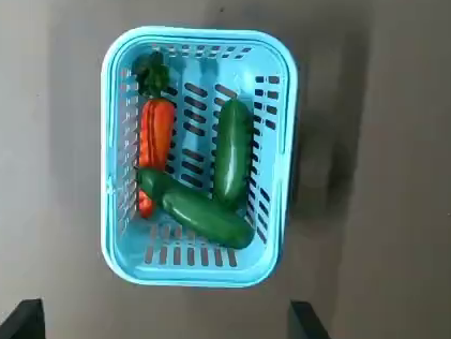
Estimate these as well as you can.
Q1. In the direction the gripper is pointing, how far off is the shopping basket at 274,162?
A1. 30.4 centimeters ahead.

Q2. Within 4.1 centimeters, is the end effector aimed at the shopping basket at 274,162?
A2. no

